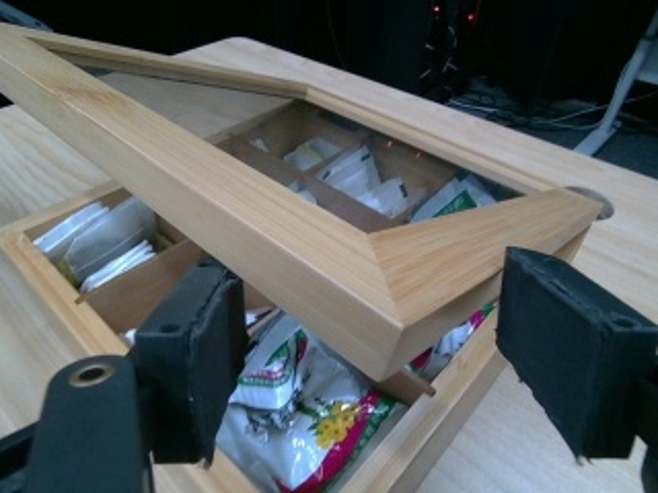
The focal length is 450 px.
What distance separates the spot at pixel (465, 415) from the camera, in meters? 0.219 meters
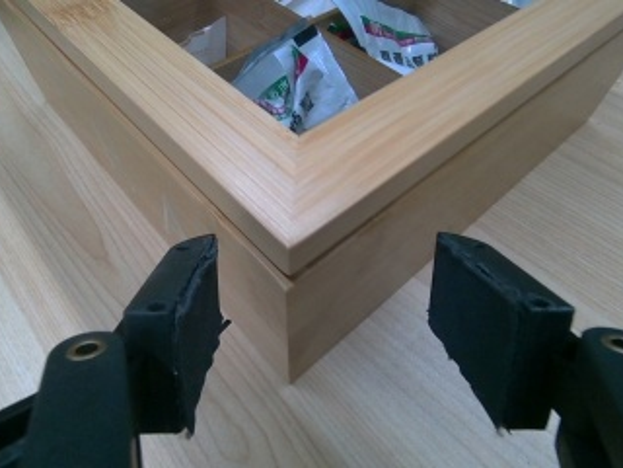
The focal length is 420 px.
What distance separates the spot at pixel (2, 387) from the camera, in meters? 0.152 meters
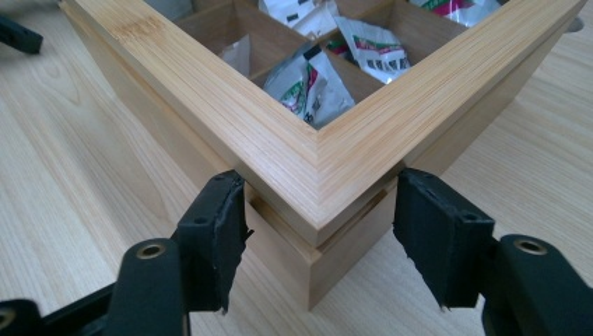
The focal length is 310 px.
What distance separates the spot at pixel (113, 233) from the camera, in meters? 0.180 meters
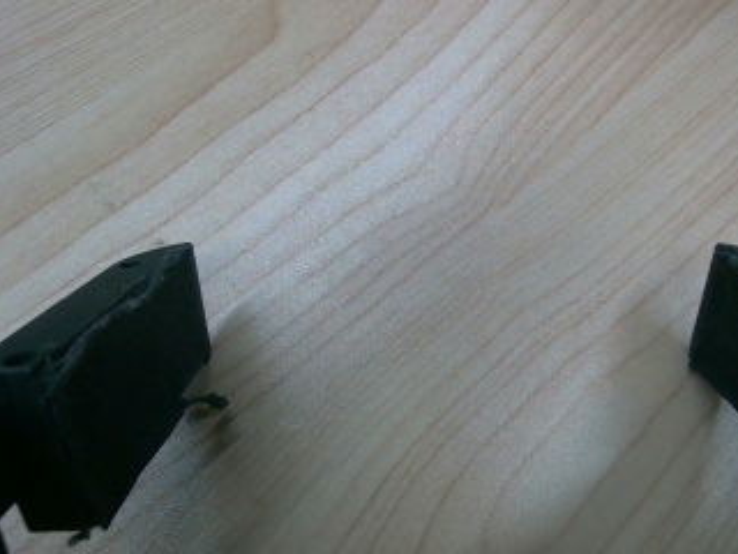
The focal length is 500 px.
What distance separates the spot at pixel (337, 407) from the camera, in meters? 0.092 meters
